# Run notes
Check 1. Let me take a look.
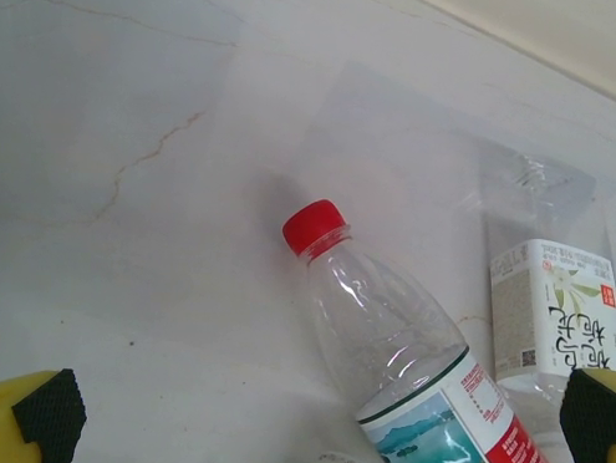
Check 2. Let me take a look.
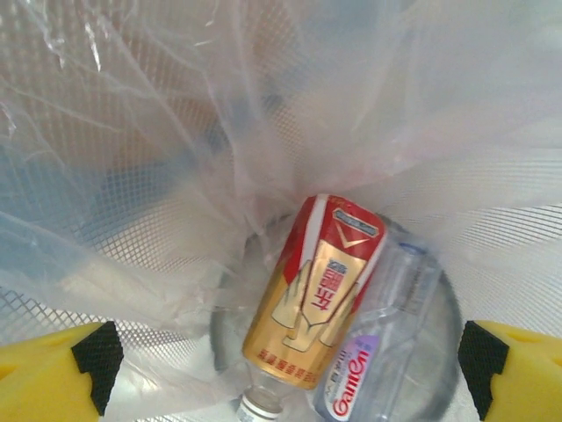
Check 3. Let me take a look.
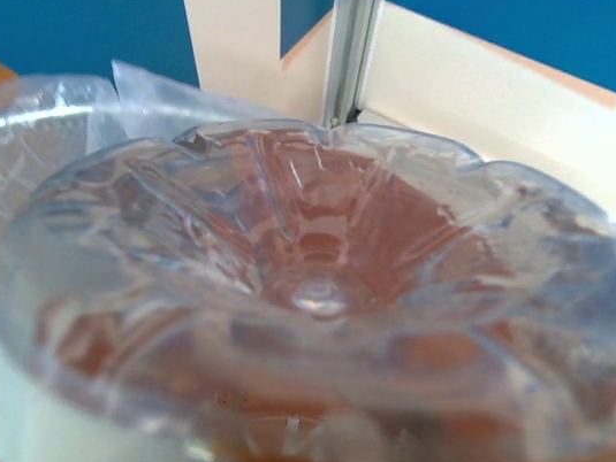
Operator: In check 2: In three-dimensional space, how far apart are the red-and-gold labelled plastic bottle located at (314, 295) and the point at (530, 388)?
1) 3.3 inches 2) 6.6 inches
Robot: 2
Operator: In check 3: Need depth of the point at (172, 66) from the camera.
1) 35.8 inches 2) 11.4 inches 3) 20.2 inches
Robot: 2
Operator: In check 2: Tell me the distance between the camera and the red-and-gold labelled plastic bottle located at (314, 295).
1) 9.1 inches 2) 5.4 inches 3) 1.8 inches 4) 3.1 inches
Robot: 1
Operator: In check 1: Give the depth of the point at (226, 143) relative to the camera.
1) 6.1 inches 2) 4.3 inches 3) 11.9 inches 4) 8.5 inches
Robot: 3
